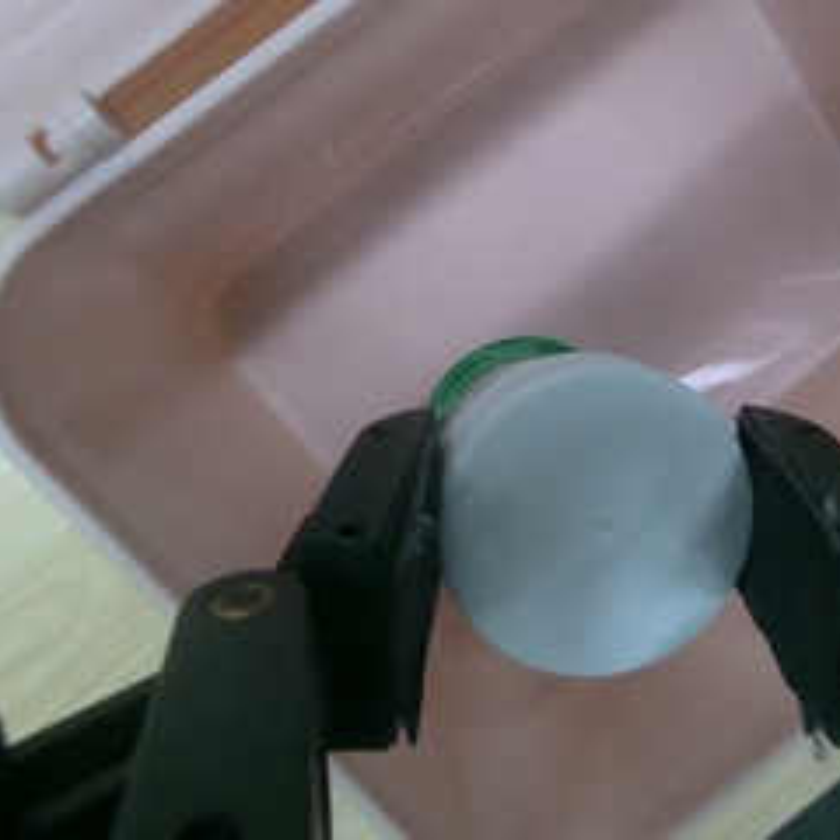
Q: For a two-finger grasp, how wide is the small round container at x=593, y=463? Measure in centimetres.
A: 4.0 centimetres.
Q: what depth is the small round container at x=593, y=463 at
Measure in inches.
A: 3.7 inches.
